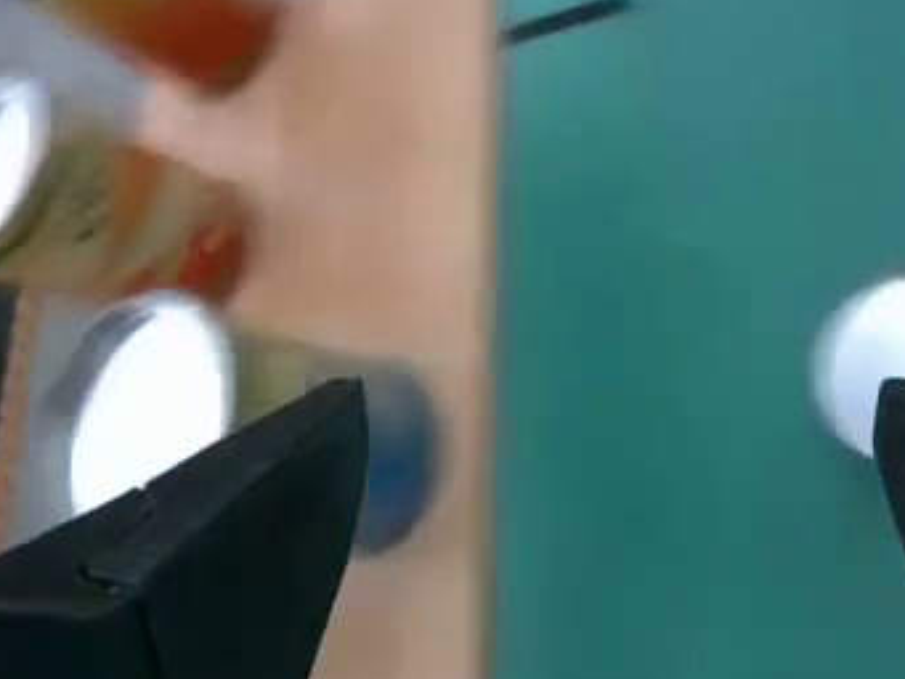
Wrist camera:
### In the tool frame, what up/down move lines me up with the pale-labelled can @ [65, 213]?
24 mm down.

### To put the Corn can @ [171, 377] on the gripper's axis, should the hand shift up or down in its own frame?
Down.

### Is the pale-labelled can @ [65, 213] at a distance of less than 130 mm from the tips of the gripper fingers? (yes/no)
No.

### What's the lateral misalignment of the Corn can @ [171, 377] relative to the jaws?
107 mm left.

